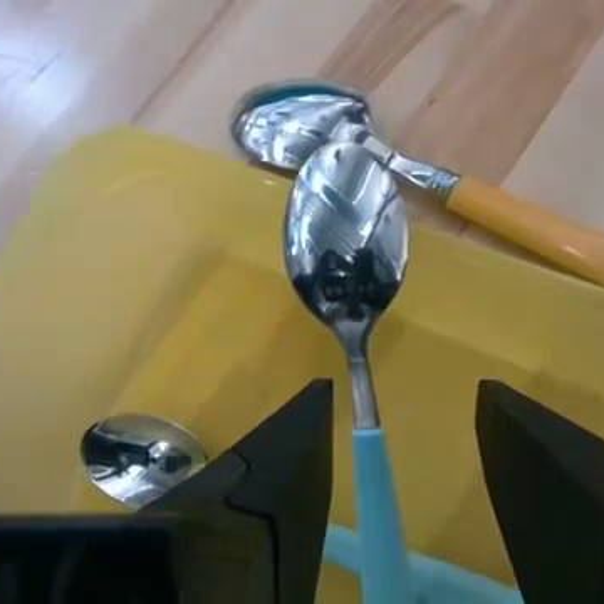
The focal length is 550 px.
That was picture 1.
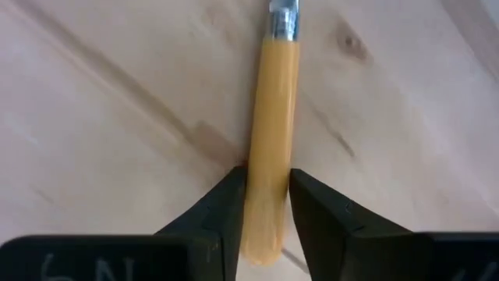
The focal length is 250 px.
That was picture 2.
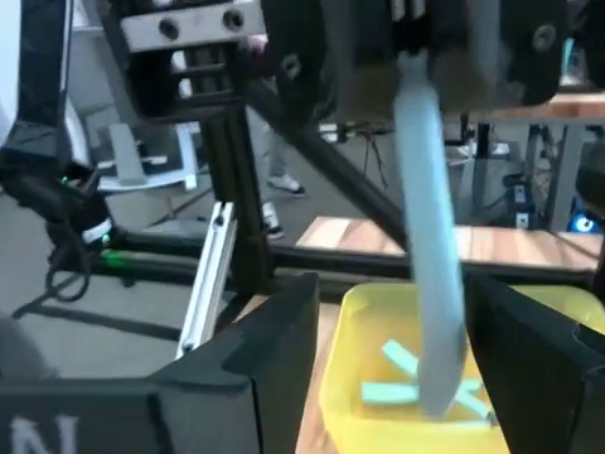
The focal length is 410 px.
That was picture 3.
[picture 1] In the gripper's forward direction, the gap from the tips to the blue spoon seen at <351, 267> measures 19 millimeters.
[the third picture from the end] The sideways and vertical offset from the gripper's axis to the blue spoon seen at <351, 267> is 11 millimeters left and 23 millimeters up.
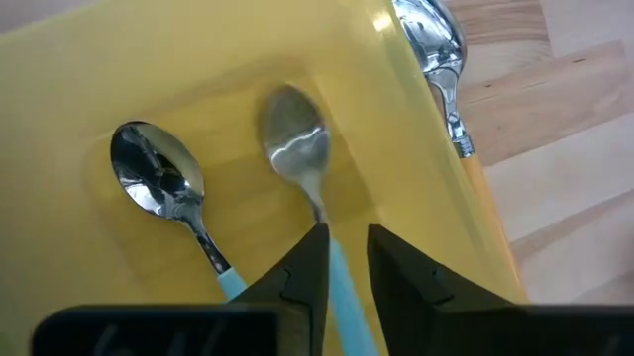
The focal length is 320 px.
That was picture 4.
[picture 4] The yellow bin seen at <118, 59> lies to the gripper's left.
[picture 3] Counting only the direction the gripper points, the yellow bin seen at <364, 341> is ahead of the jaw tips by 178 millimeters.
